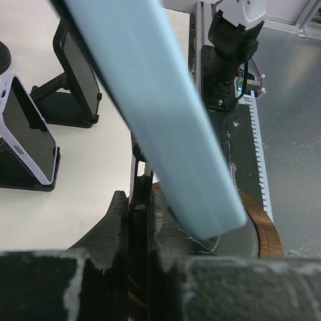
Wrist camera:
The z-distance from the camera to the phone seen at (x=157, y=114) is 4.7 cm.
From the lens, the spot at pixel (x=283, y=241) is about 45.0 cm away.
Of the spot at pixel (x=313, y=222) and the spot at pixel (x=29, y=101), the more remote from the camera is the spot at pixel (x=313, y=222).
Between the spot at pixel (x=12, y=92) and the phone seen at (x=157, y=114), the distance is 30.9 cm.
